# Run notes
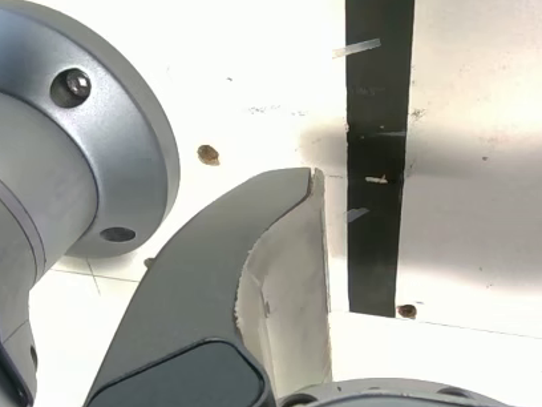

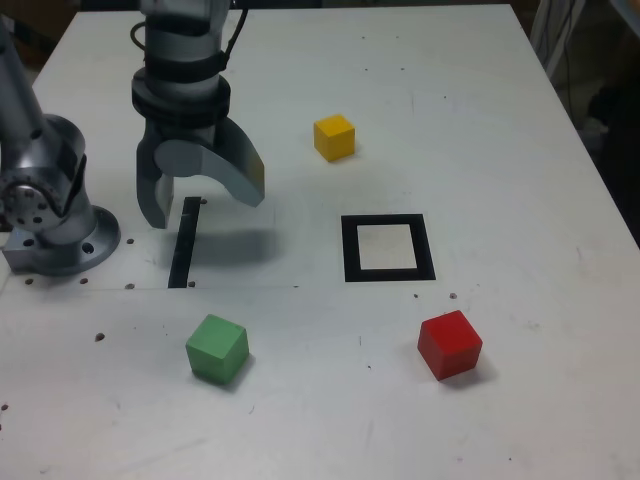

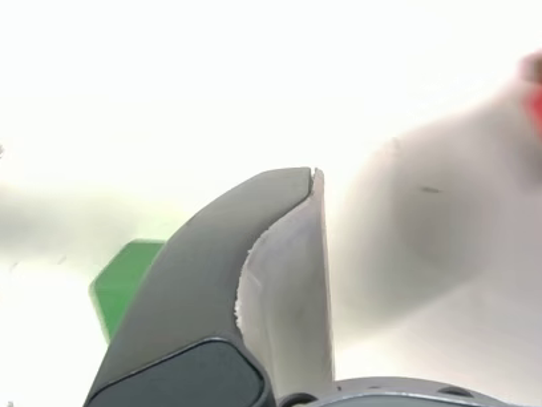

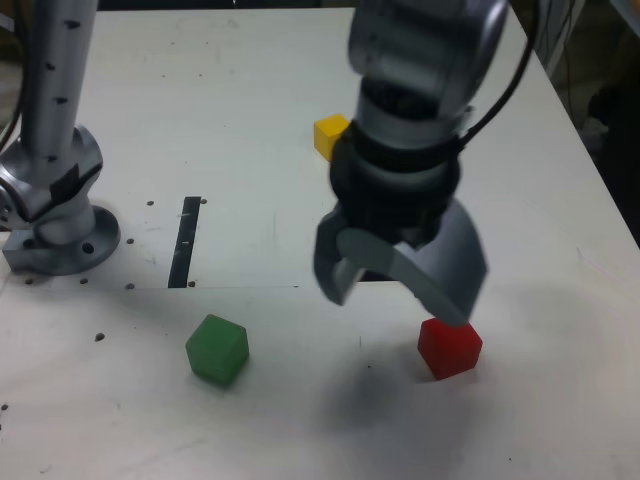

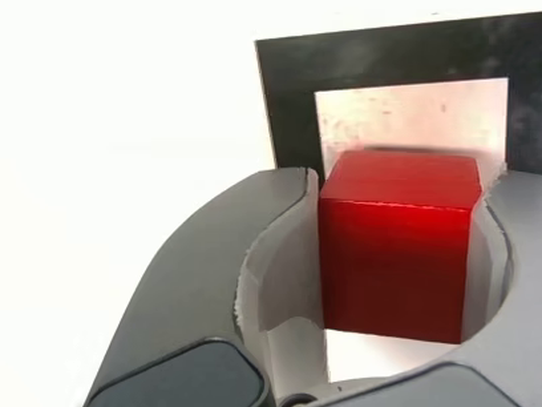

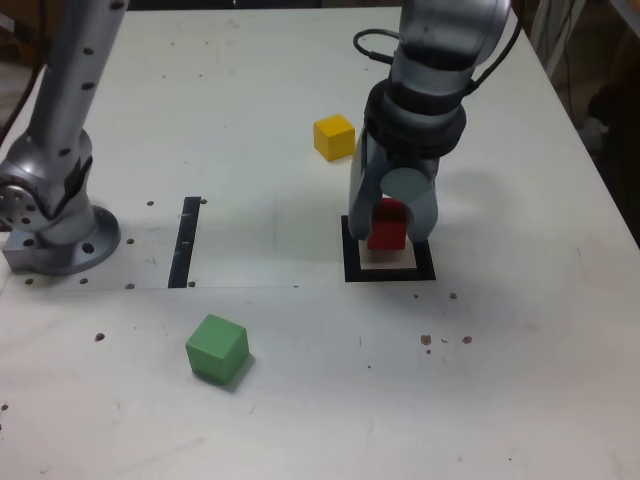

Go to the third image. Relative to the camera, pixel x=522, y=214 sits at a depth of 22 centimeters.
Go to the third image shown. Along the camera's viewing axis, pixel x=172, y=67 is 22 centimeters out.
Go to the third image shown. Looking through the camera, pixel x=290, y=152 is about 23 centimeters away.
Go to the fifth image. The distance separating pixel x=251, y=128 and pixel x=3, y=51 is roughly 10 centimeters.
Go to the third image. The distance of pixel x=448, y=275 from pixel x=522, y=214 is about 5 centimeters.
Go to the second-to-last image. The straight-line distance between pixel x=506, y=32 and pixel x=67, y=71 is 15 centimeters.
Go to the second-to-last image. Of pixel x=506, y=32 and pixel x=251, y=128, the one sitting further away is pixel x=251, y=128.
